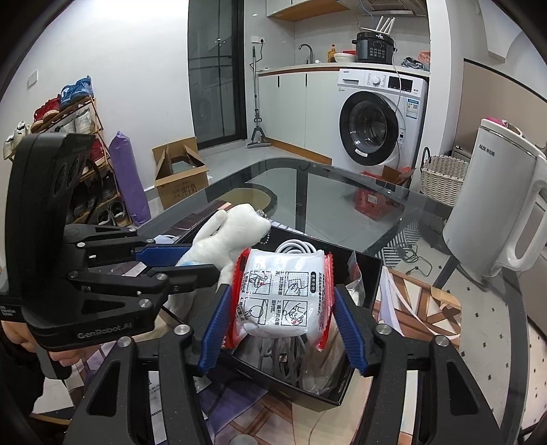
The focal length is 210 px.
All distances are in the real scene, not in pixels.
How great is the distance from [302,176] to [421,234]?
30.7cm

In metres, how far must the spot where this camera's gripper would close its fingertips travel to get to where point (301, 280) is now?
0.024

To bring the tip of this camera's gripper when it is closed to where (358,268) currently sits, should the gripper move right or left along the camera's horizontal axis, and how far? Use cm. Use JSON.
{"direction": "right", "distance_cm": 5.3}

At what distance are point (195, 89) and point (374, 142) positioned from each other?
1.779 metres

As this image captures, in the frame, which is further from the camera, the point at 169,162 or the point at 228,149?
the point at 228,149

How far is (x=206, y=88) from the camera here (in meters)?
1.659

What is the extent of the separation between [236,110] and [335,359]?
245.3 cm

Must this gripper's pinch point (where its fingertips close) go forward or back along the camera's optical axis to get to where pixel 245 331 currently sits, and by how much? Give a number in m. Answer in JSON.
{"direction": "back", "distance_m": 0.025}

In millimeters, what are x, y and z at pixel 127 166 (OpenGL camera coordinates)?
(-878, 398, -891)

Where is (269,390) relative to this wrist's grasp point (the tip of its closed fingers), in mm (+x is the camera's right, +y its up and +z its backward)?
(-12, -82, -2)

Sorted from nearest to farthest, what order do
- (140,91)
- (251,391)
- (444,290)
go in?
(251,391) → (444,290) → (140,91)

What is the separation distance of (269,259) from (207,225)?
0.075 m

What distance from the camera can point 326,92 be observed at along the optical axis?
1.309 m

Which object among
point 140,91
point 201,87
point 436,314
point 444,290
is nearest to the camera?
point 436,314

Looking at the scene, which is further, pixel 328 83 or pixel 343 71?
pixel 328 83

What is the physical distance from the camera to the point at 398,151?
3.377ft

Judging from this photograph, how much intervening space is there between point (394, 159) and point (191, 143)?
4.385ft

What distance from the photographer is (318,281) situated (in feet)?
0.361

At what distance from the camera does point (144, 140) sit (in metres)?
1.086

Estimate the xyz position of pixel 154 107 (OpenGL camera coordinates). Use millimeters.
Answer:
(-867, 867, -1003)

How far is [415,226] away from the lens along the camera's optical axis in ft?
1.078

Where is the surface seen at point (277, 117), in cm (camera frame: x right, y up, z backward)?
(-6.7, 123.7, -191.4)

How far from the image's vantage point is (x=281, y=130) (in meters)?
1.958

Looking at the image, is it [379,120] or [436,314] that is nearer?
[436,314]

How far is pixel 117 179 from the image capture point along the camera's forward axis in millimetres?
888

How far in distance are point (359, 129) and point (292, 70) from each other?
925 mm

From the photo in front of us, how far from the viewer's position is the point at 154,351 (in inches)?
2.48
